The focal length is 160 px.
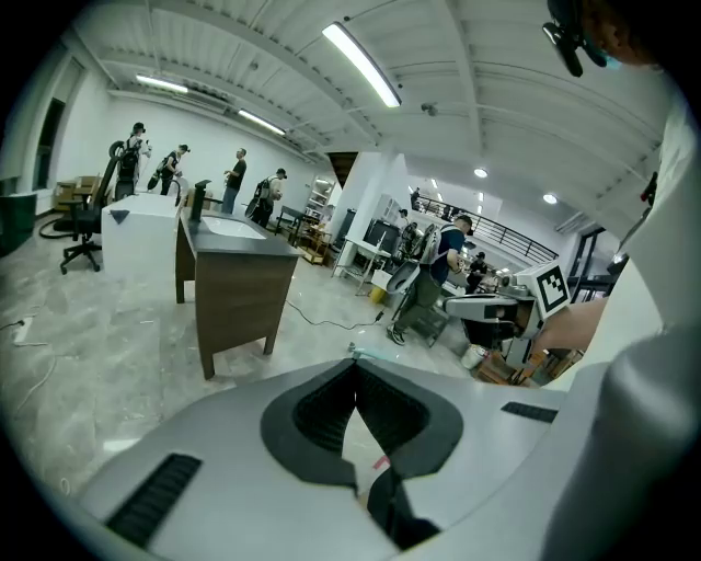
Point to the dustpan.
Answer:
[360, 352]

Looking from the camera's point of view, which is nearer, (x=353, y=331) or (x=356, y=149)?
(x=353, y=331)

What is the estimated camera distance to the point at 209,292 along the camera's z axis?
0.51 m

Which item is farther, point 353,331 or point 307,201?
point 307,201

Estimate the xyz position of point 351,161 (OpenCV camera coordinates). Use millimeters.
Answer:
(-2, -3085, 3845)

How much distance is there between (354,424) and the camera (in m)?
0.76

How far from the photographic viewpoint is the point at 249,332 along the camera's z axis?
0.77 meters

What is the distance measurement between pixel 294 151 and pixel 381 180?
3.24 metres

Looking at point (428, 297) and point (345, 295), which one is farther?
point (345, 295)

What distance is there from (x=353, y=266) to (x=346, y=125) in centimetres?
290.2

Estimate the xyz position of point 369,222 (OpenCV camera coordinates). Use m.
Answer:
(0.361, -1.078, 3.120)

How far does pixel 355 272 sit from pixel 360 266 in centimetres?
40.4

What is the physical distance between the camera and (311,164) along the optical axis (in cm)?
474.9

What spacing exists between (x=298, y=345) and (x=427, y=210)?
7778 millimetres

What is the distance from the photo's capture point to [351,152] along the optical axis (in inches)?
139.12

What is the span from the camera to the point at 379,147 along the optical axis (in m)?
2.72

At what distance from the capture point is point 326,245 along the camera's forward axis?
131.45 inches

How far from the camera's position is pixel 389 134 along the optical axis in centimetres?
249.3
